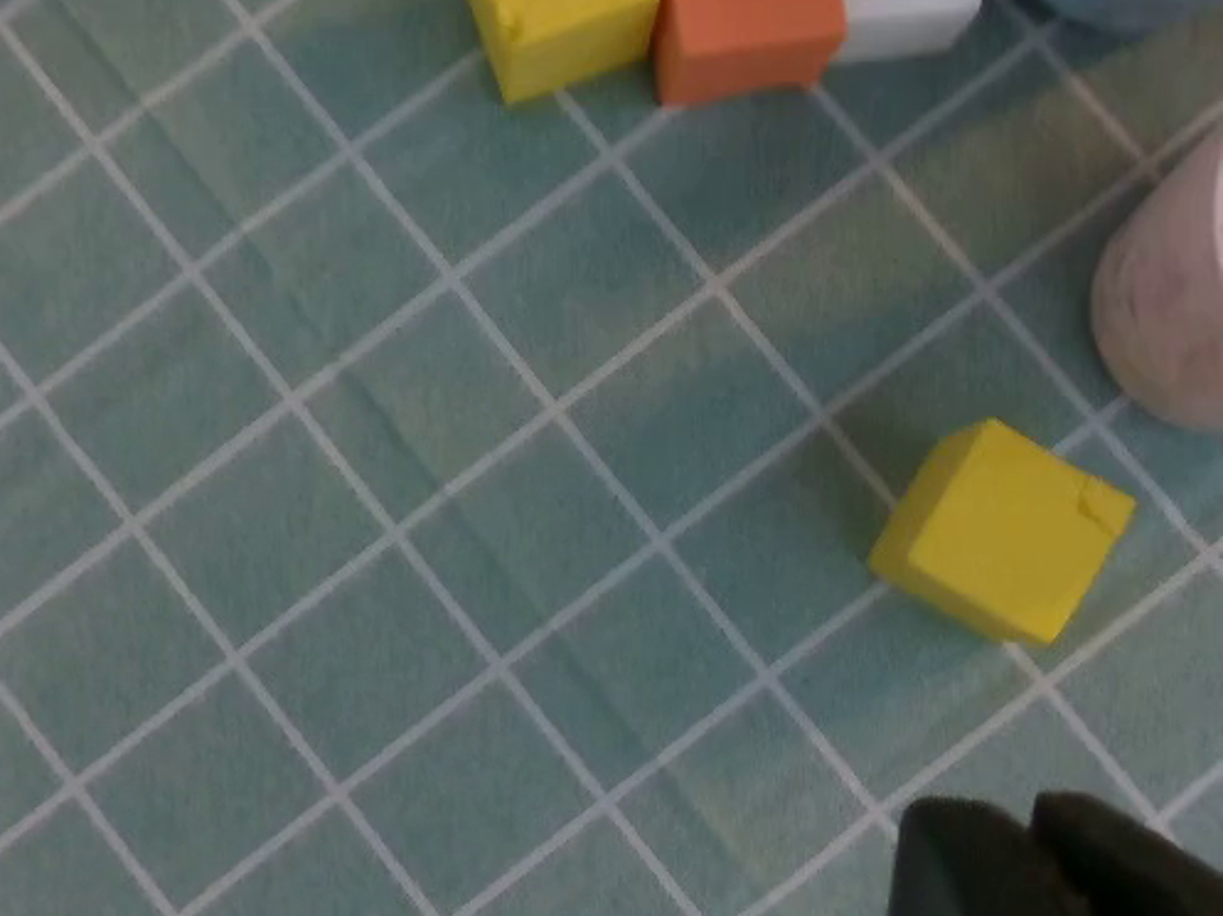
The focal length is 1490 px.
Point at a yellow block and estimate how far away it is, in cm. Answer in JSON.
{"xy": [1002, 528], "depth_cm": 33.4}
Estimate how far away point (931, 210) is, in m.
0.385
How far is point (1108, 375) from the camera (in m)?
0.375
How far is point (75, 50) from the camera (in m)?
0.408
